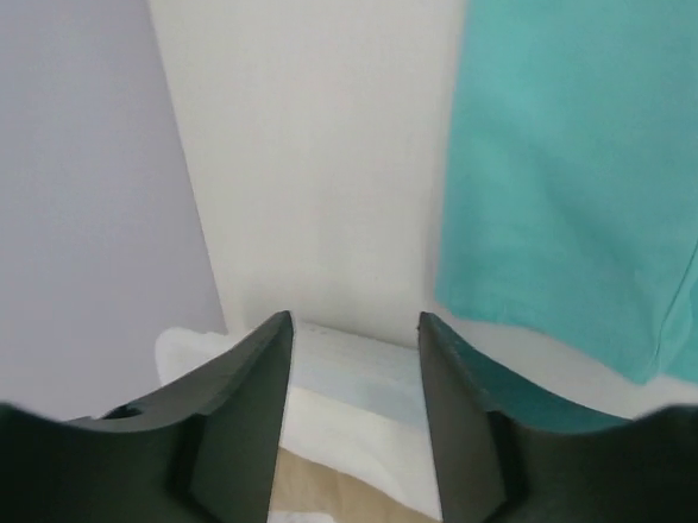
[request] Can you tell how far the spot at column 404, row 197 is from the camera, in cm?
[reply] 29 cm.
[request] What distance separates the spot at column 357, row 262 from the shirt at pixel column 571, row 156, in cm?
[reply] 15 cm.
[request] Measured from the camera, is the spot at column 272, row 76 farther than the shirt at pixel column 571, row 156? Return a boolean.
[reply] True
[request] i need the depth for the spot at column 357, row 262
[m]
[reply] 0.33 m.
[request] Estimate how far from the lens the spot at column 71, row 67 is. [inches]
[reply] 12 in.
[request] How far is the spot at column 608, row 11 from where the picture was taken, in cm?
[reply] 20 cm.
